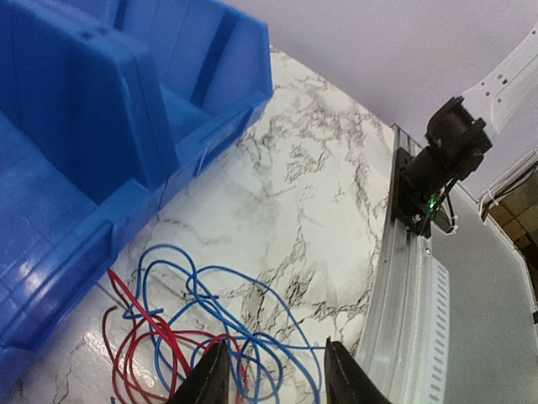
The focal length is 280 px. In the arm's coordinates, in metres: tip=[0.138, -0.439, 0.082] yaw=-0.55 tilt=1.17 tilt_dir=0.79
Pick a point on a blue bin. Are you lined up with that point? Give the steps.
Blue bin: pixel (126, 96)
Going straight down, the gripper lands at: (217, 372)
Gap right in the picture ≈ -0.082 m
Gap up in the picture ≈ 0.086 m
Picture right, in the arm's axes = (cos(yaw), sin(yaw)) = (cos(-0.55), sin(-0.55)) = (0.853, -0.523)
Picture up, in the arm's axes = (-sin(yaw), cos(yaw)) = (0.523, 0.853)
Move = gap right × picture right + gap up × picture up = -0.082 × (0.853, -0.523) + 0.086 × (0.523, 0.853) = (-0.025, 0.116) m
New position = tip + move = (0.138, -0.439) + (-0.025, 0.116) = (0.113, -0.323) m
Distance to move = √((-0.025)² + 0.116²) = 0.119 m
Lined up (within 0.02 m)? 0.119 ≥ 0.02, so no
